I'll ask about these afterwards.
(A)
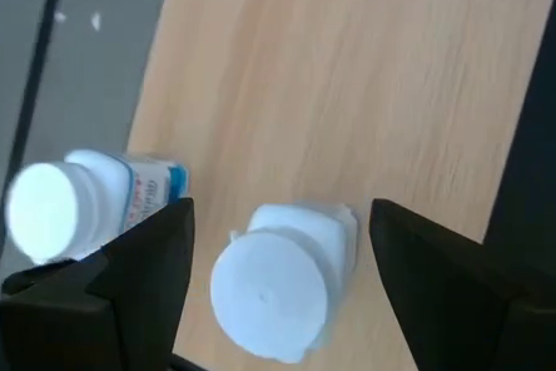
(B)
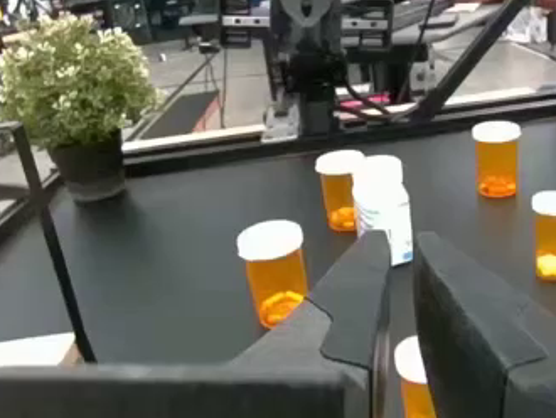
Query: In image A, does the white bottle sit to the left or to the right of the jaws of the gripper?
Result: left
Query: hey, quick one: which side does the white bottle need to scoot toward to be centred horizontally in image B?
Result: left
